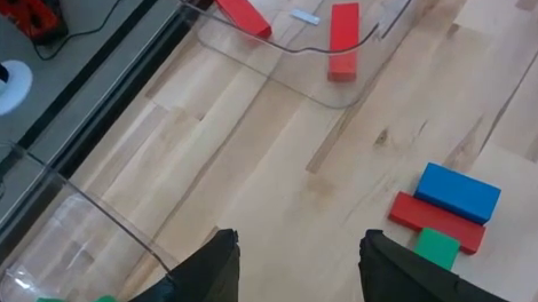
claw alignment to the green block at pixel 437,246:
right by 0.125 m, then down by 0.094 m
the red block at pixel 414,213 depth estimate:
0.318 m
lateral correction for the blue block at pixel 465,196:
right by 0.152 m
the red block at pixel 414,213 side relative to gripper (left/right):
right
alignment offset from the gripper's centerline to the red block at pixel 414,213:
right by 0.117 m, then down by 0.079 m
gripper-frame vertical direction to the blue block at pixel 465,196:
down
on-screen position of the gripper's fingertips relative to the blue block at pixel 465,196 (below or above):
below
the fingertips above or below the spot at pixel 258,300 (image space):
above
